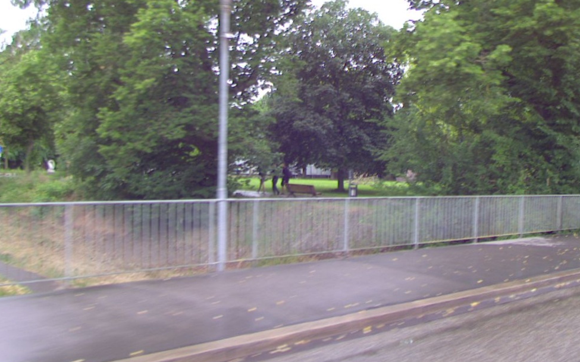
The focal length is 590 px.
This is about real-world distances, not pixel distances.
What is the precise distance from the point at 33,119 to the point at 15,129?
250 centimetres

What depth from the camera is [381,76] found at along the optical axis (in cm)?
3563

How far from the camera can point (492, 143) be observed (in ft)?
60.1

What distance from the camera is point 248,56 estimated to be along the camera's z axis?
25.1 metres

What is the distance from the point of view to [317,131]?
112 feet

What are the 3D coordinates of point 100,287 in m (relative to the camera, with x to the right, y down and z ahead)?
(-7.99, 4.35, 24.95)

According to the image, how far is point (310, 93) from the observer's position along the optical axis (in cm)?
3513

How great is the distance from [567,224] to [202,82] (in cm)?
1452

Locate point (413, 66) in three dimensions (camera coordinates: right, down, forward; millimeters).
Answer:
(3245, -2902, 15517)

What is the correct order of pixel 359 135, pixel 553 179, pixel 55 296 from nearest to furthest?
pixel 553 179 → pixel 55 296 → pixel 359 135

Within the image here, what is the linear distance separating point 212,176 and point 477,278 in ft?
69.1

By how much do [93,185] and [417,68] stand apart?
1855 cm

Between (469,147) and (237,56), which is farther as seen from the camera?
(237,56)

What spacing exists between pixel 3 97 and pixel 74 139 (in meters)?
13.8

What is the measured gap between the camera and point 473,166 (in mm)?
18240

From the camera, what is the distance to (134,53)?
71.2ft

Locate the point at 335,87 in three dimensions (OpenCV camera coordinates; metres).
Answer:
(2.75, -5.43, 35.54)

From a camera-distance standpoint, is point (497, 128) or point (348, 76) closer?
point (497, 128)

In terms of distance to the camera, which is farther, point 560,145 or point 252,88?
point 252,88

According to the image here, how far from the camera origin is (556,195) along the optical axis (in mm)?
18152

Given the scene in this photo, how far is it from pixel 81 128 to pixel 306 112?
12.7 m

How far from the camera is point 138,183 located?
27.0m

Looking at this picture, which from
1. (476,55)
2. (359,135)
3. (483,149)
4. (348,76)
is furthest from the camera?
(348,76)
